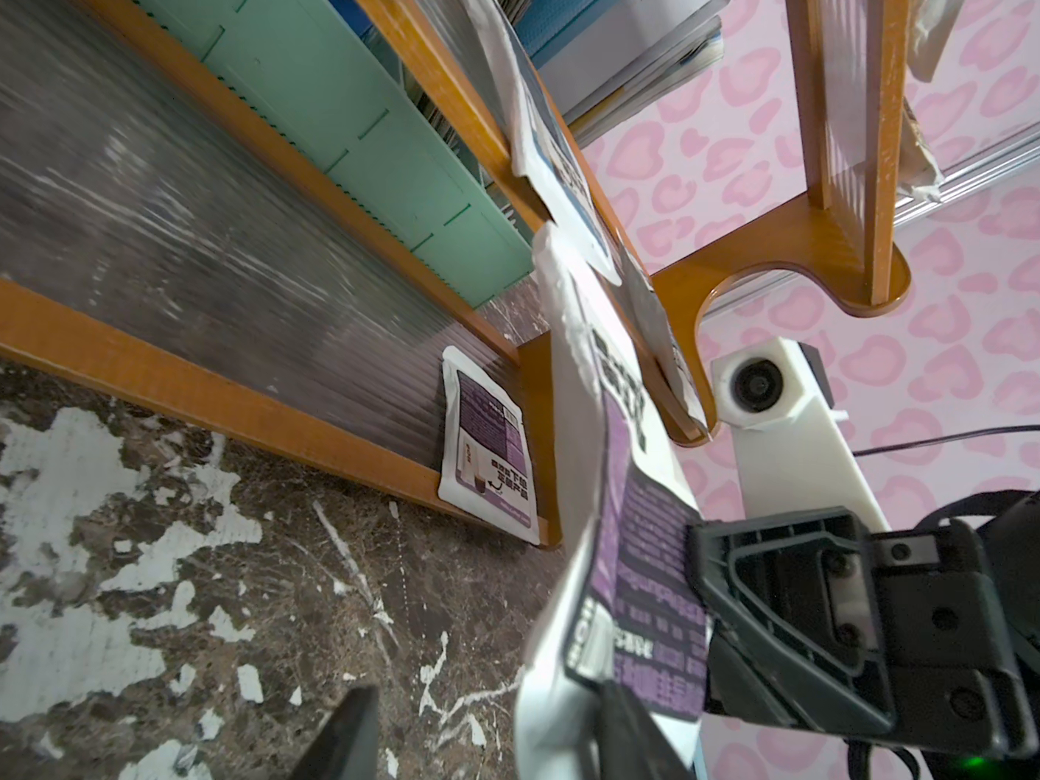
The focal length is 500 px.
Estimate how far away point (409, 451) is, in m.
0.312
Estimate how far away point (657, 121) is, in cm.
59.4
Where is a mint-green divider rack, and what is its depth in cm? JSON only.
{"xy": [274, 41], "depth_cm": 24.6}
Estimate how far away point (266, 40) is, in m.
0.245
